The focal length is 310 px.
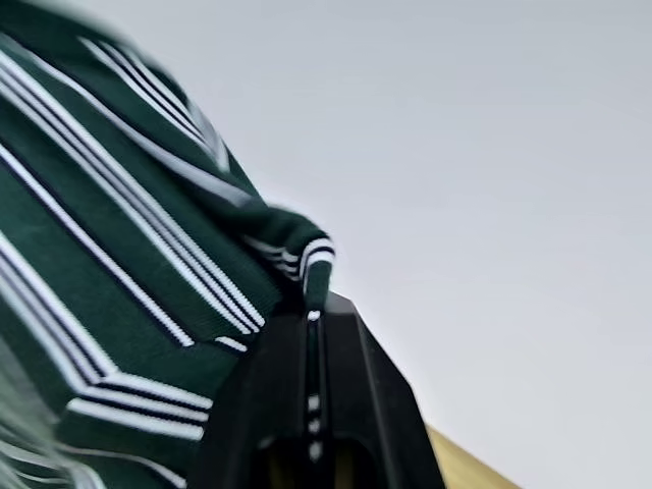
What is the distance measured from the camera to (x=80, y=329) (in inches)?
3.17

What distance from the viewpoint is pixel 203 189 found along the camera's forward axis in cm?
9.8

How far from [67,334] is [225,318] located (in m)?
0.040

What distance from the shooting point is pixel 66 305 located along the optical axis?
0.265 feet

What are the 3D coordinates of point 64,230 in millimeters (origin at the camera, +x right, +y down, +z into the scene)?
(-74, -9, 88)

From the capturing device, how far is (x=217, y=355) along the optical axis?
86 mm

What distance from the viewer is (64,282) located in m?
0.082

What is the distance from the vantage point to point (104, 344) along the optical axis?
0.266 ft

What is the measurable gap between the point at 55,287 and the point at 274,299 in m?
0.057

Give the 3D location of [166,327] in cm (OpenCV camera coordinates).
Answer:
(-4.4, 1.8, 8.6)

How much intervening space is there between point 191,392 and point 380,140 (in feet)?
1.285

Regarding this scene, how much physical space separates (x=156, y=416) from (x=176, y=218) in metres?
0.058

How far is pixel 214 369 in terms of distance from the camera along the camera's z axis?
0.277 feet

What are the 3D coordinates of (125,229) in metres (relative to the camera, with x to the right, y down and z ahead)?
(-0.060, -0.010, 0.094)

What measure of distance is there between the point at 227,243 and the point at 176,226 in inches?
0.64

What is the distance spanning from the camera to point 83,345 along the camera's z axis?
0.081 meters

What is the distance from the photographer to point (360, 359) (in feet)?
0.213

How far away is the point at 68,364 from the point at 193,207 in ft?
0.175
